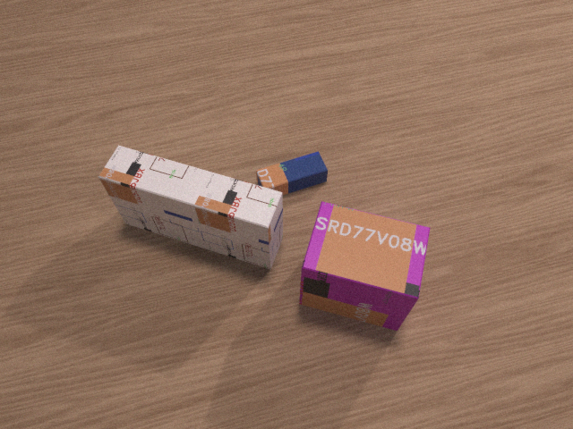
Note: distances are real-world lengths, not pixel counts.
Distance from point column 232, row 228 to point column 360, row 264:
9.0 cm
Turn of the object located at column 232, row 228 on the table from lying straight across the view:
19 deg
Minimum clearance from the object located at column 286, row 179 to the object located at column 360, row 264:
5.2 cm
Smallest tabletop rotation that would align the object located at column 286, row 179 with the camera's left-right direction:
20 deg
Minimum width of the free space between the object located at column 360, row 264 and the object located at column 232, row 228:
2.7 cm
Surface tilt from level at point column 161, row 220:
90 deg
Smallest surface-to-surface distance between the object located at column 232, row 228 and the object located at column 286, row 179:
2.7 cm
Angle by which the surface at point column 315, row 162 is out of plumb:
90 deg
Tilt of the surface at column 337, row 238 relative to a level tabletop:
0 deg
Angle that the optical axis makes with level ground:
60 deg
